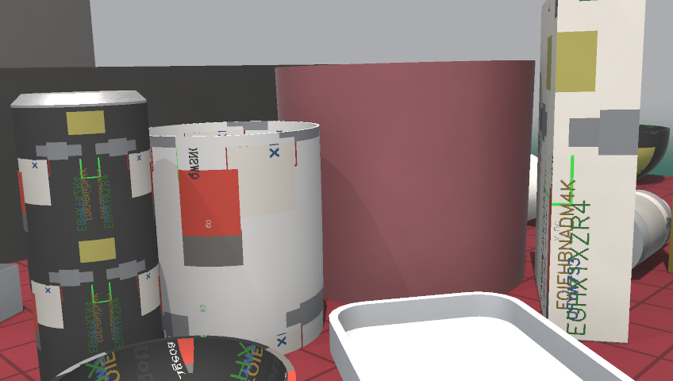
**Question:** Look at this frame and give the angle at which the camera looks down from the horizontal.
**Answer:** 10 deg.

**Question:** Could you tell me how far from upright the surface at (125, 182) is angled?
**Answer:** 0 deg.

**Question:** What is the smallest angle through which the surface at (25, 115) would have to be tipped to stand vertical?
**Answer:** 0 deg.

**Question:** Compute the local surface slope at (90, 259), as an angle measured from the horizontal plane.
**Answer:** 90 deg.

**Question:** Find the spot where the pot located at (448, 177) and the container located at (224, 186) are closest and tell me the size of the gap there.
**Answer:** 1.4 cm.

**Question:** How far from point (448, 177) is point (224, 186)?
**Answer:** 13.7 cm.

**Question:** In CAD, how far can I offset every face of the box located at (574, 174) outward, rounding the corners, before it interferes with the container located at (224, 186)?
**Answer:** 11.8 cm.

